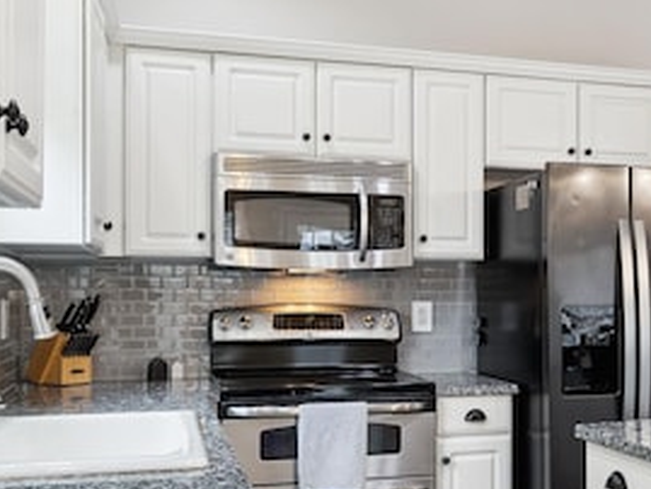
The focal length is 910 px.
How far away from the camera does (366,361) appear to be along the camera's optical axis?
3679 mm

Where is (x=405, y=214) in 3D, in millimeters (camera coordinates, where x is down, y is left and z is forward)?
(-114, -309, 3462)

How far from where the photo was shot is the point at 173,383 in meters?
3.54

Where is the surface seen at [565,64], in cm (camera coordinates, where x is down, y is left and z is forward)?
(-76, -101, 376)

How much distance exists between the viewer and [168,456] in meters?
1.72

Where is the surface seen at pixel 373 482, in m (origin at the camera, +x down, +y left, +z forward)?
(0.84, -0.17, 3.15)

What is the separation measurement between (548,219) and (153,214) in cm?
140

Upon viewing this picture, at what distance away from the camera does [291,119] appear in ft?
11.5

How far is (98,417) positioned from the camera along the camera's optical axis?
245cm

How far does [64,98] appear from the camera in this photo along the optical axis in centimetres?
278

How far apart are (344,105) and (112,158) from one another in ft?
2.80

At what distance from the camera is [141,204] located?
3.39 m

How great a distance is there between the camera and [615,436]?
78.5 inches

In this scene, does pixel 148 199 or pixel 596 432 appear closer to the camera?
pixel 596 432

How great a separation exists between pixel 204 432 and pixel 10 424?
18.7 inches

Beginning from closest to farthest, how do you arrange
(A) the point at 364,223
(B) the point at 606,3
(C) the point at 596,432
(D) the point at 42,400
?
(C) the point at 596,432
(D) the point at 42,400
(A) the point at 364,223
(B) the point at 606,3

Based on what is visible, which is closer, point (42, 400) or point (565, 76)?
point (42, 400)

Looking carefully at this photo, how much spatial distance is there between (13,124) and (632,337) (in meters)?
2.43

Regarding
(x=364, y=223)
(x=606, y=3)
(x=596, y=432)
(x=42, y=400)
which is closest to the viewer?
(x=596, y=432)

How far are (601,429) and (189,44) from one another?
6.83 ft

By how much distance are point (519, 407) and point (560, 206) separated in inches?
30.5

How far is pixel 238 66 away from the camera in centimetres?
347
